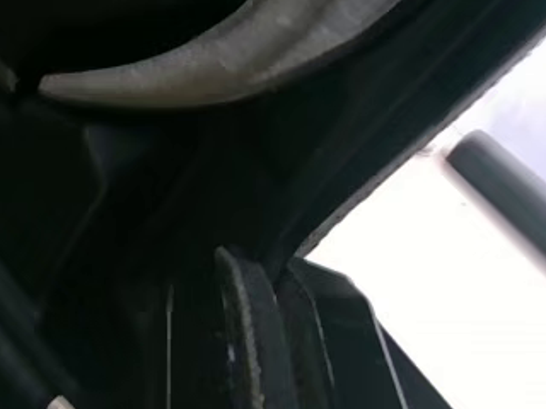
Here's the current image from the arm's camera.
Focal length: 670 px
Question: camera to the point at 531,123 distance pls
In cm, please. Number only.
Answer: 51.7

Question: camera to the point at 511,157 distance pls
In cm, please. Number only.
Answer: 48.8

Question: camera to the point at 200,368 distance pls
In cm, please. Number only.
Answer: 6.3

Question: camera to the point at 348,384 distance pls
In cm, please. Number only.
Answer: 6.4

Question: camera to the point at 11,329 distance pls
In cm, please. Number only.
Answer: 11.8

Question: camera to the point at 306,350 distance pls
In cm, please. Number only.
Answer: 6.6

